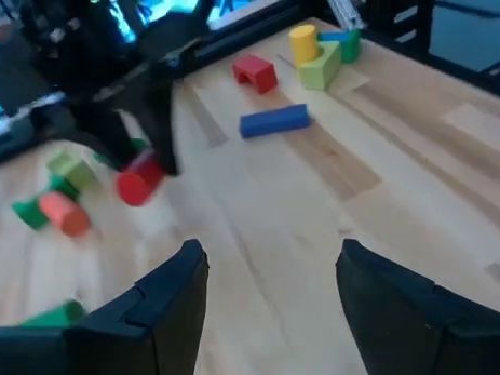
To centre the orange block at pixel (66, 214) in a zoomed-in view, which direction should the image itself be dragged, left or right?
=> right
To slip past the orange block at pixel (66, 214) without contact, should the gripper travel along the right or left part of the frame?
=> right
